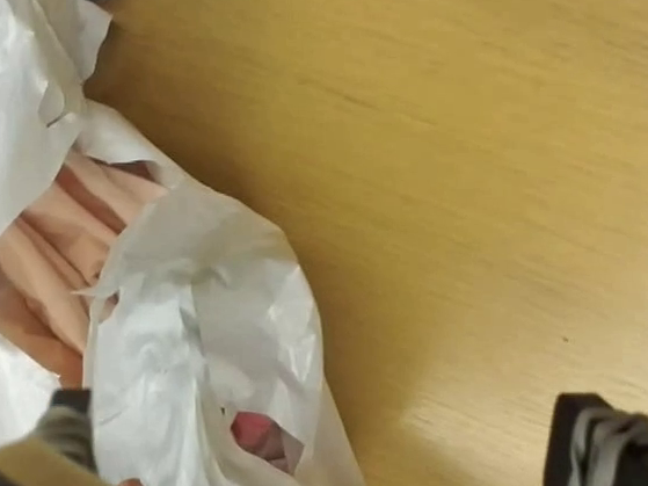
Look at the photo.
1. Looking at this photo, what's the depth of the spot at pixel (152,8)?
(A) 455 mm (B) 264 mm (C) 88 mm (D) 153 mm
A
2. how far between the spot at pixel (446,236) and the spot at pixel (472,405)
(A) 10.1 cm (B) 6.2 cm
A
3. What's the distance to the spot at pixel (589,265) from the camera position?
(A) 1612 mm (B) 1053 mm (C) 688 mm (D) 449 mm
D
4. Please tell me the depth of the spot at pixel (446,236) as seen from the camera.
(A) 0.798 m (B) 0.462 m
B
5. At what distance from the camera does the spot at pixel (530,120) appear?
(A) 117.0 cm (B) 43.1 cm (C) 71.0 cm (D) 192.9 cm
B
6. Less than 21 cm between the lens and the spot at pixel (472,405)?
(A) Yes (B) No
B
